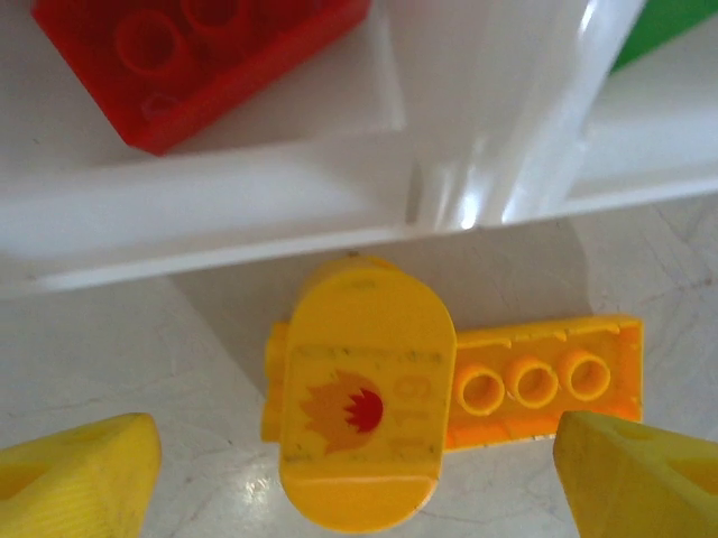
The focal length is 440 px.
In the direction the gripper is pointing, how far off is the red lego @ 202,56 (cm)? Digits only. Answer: 3.5
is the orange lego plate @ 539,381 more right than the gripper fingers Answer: yes
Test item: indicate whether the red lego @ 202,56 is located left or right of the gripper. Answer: left
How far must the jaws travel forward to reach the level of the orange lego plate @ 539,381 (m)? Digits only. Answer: 0.030
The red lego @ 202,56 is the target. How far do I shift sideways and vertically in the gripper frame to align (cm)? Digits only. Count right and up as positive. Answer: -3.2, 7.2
